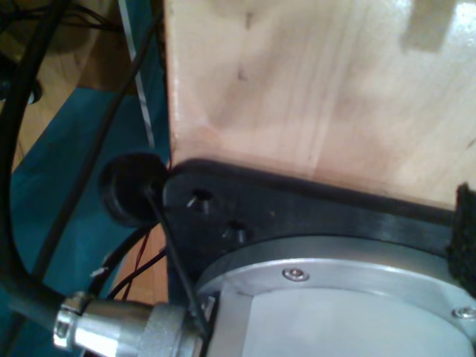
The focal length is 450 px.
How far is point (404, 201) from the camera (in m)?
0.13
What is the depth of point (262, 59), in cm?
10.9
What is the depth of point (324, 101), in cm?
11.4
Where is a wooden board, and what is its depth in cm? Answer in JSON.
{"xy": [349, 93], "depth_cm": 11.1}
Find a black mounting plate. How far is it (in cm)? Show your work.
Pixel: (224, 207)
Opposite edges: (170, 223), (399, 200)
Span in the image = √((399 − 170)² + (223 − 200)²) = 230 px
True span ≈ 7.5 cm
Distance from the camera = focal length × true span / span in the image = 450 × 7.5 / 230 = 14.7 cm
